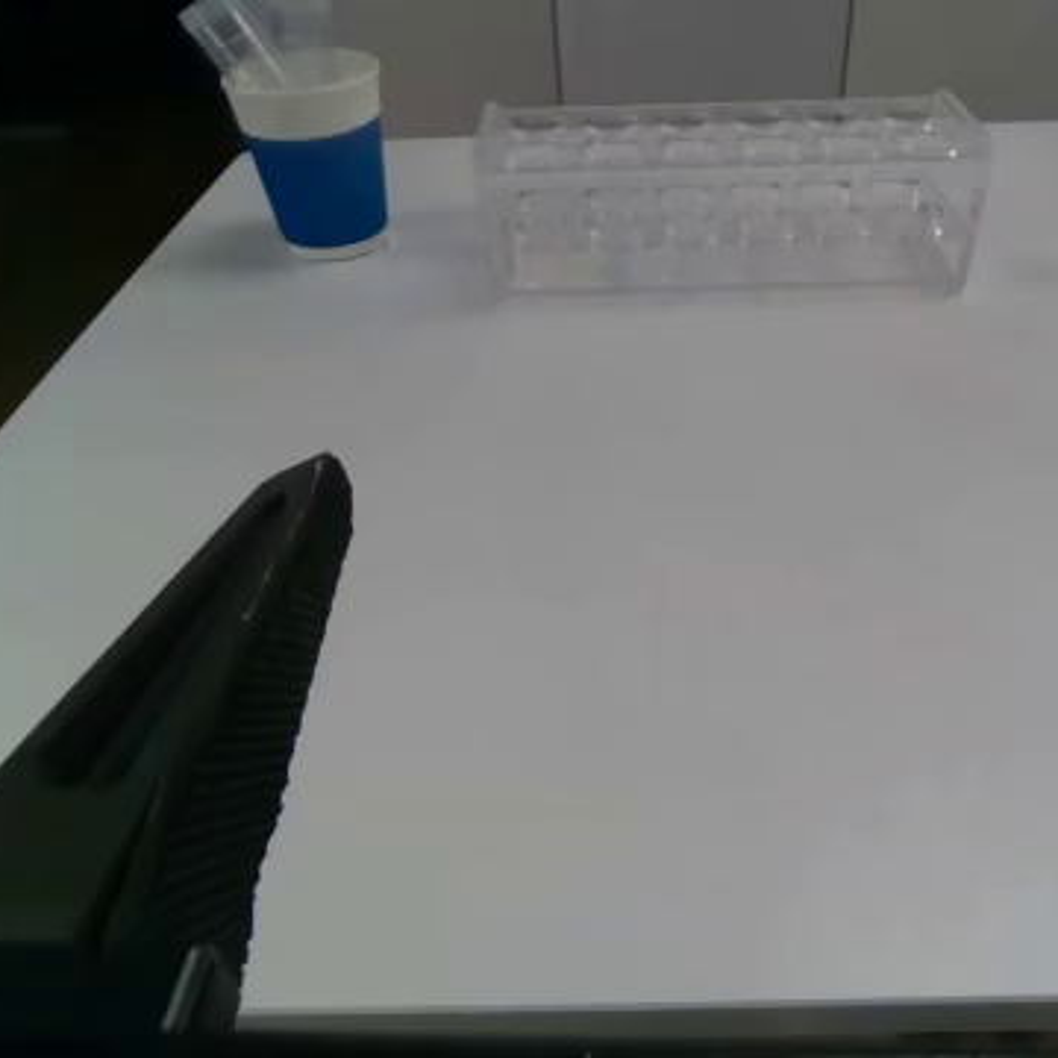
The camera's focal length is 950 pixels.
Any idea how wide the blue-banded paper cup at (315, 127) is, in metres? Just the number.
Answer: 0.064
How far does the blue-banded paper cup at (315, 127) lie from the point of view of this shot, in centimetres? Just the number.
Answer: 46.6
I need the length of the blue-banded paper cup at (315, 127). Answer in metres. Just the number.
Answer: 0.105
